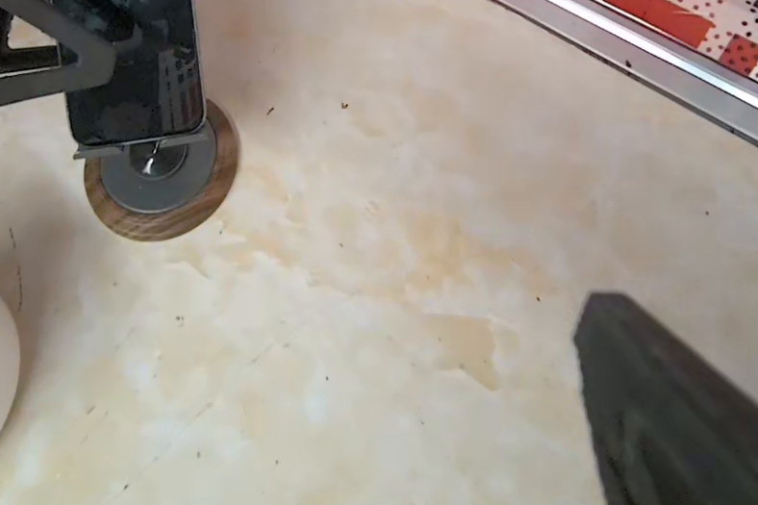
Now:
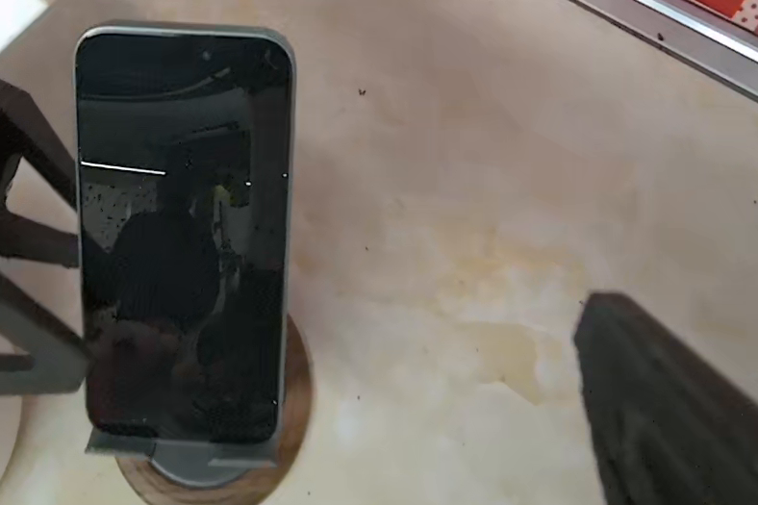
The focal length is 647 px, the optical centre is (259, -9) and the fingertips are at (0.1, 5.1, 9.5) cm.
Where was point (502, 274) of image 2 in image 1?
[466, 271]
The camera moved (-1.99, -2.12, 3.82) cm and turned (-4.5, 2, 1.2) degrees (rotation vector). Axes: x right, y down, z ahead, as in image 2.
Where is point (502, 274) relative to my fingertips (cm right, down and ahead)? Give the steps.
Same point in image 1: (466, 271)
Lens distortion: small
Without the rotation = (466, 271) rotated by (4.5, -2, -1.2) degrees = (441, 206)
Disparity in y = 206 − 274 = -68 px
Pixels from centre = 206 − (-9) = 215 px
Depth = (focal length × move down − pixels from centre × move ahead) / disparity = (647 × (-2.12) − 215 × 3.82) / (-68) = (-1371.64 − 821.3) / (-68) = -2192.94 / (-68) = 32.2 cm
Right of the camera ≈ 12.1 cm
Down from the camera ≈ 13.2 cm
From the fingertips = (right, down, depth) − fingertips = (12.1, 13.2, 32.2) − (0.1, 5.1, 9.5) = (12.0, 8.1, 22.7) cm
If I closed now, would that point be between the fingertips? no
